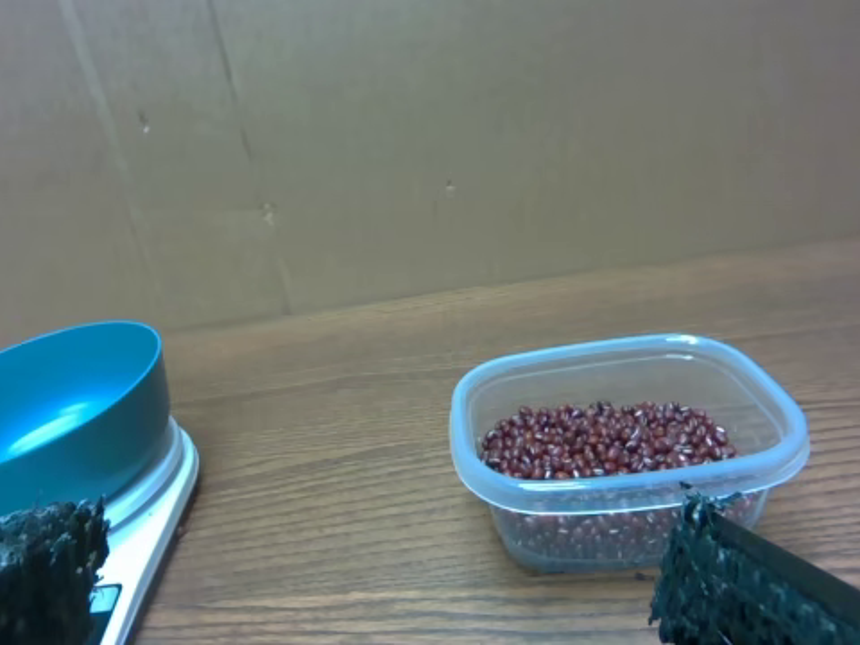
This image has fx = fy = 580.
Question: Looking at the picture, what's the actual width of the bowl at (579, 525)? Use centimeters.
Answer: I'd estimate 15 cm.

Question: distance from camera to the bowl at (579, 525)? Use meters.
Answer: Close to 0.26 m.

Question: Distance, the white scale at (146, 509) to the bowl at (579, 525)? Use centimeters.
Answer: It comes to 25 cm.

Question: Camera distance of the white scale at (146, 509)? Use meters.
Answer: Around 0.35 m.

